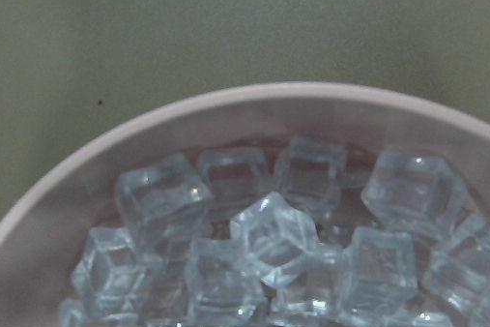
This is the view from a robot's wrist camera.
Would you say the ice at (416, 193) is wider than 6 cm? Answer in JSON.
=> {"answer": false}
What depth would a depth sensor at the camera report for the ice at (416, 193)? In centimeters, please. Answer in JSON.
=> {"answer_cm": 14}
